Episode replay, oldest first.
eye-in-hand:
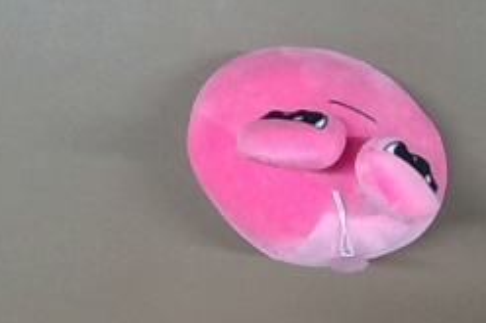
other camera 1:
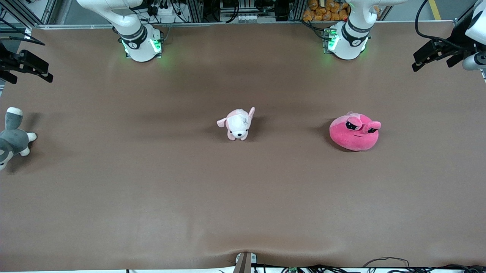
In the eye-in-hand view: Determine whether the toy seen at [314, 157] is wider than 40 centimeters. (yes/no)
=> no
